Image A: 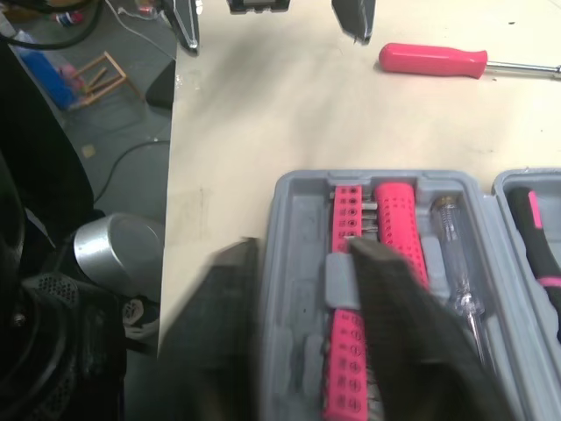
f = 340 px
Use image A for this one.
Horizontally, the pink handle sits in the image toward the right.
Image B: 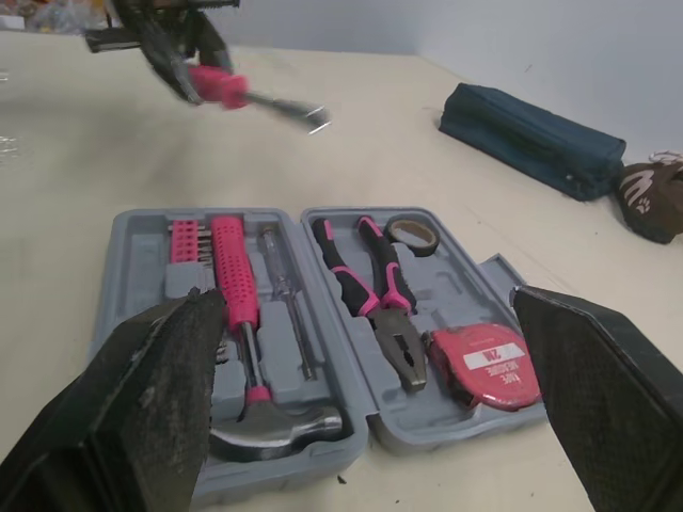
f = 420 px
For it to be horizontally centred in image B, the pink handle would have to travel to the right.
